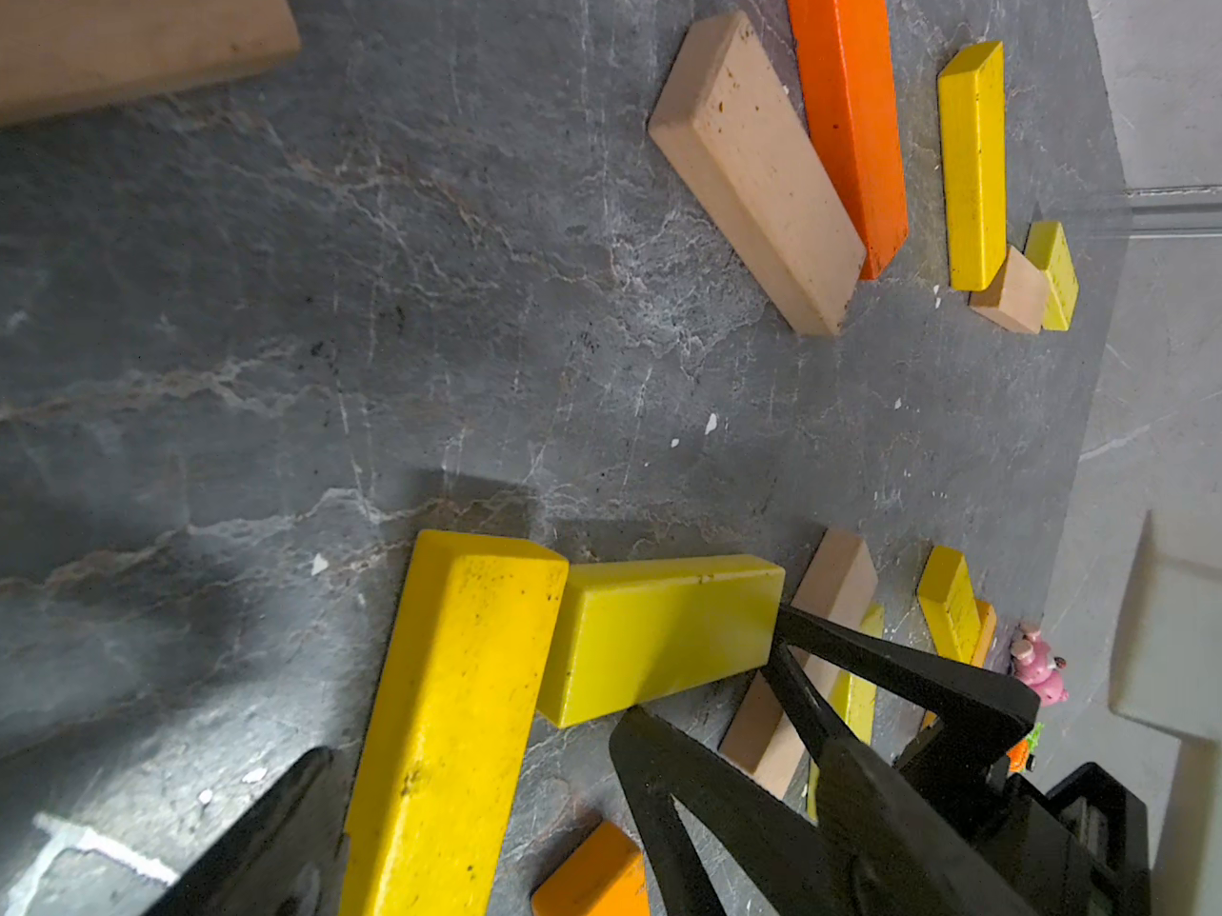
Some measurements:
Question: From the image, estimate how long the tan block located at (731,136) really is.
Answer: 9 centimetres

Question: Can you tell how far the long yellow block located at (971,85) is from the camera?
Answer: 24 centimetres

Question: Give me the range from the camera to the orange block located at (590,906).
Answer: 16 centimetres

